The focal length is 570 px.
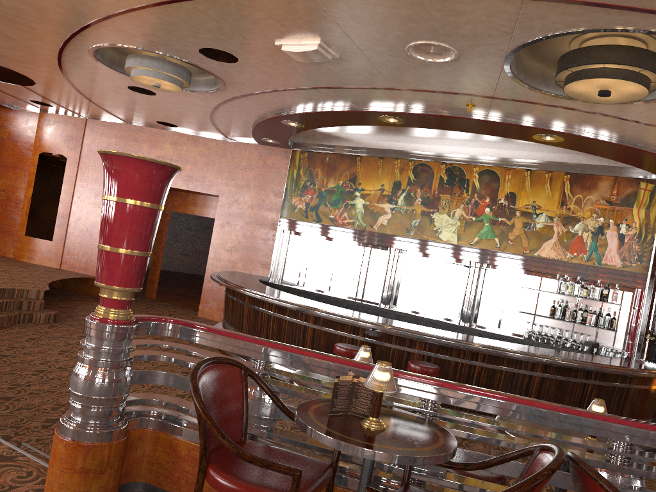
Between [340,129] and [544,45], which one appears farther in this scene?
[340,129]

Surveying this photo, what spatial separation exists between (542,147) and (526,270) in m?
1.91

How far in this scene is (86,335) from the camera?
2.62 meters

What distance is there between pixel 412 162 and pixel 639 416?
16.7 ft

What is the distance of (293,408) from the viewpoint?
8.93 feet

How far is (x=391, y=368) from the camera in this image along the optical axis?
7.17 feet

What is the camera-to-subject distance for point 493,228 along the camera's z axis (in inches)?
354

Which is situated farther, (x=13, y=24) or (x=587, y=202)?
(x=587, y=202)

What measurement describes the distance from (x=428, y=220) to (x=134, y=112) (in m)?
5.65

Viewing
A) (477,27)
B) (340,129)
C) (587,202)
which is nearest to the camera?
(477,27)

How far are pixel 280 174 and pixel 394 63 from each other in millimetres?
5781

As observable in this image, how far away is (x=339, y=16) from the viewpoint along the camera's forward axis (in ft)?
14.8

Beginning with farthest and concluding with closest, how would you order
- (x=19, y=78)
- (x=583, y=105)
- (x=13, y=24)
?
(x=19, y=78) > (x=13, y=24) > (x=583, y=105)

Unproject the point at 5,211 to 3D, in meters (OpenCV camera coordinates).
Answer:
(-6.96, -0.92, 12.25)

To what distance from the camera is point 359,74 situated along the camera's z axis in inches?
231

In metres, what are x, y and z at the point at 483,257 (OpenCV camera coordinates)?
(2.46, 0.05, 9.00)

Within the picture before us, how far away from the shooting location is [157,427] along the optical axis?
2864mm

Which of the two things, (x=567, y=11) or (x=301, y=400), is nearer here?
(x=567, y=11)

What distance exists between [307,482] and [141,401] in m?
1.08

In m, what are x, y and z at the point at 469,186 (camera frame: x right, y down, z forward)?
(2.31, -1.10, 9.23)

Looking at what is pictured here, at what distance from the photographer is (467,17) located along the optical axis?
4133mm

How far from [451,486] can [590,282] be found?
6.84m

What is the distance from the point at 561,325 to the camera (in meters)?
8.59
